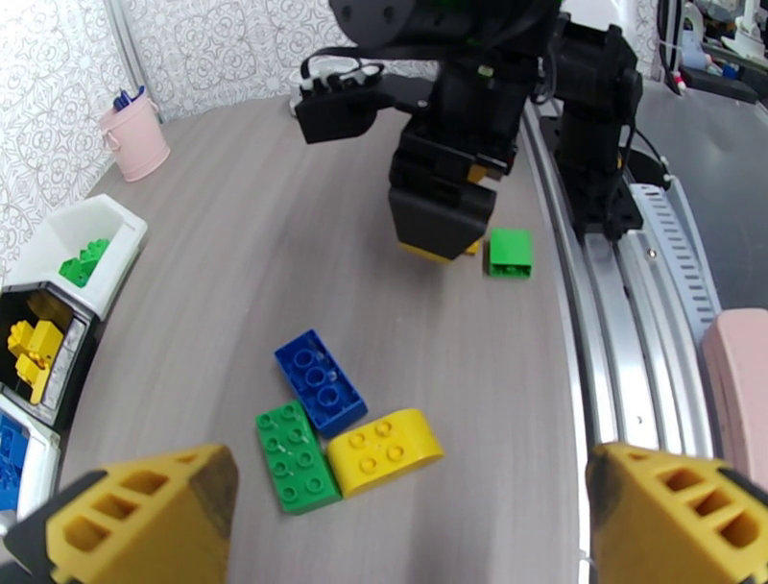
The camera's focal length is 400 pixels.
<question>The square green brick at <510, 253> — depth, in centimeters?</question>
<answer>28.9 centimeters</answer>
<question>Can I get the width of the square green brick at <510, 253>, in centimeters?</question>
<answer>3.2 centimeters</answer>
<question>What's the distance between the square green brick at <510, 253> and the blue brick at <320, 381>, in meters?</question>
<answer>0.162 meters</answer>
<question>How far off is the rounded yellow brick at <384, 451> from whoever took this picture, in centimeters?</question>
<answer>20.2 centimeters</answer>
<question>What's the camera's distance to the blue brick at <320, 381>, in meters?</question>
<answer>0.232 meters</answer>
